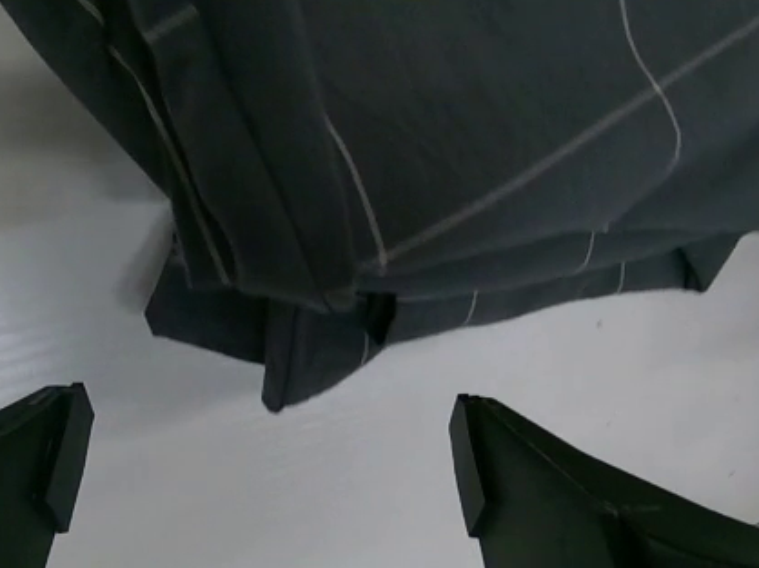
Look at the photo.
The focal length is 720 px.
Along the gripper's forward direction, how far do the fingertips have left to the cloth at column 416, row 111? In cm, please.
4.0 cm
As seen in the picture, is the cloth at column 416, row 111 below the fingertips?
No
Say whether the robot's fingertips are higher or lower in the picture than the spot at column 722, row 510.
Higher
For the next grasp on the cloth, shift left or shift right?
Right
